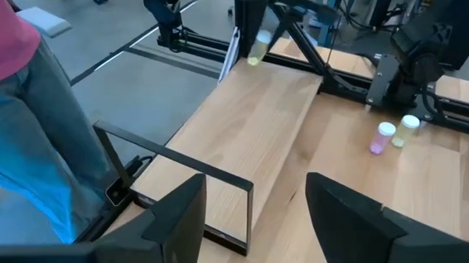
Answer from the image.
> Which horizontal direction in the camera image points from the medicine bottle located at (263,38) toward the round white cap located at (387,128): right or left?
Right
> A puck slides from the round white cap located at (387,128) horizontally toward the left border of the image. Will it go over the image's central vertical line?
Yes
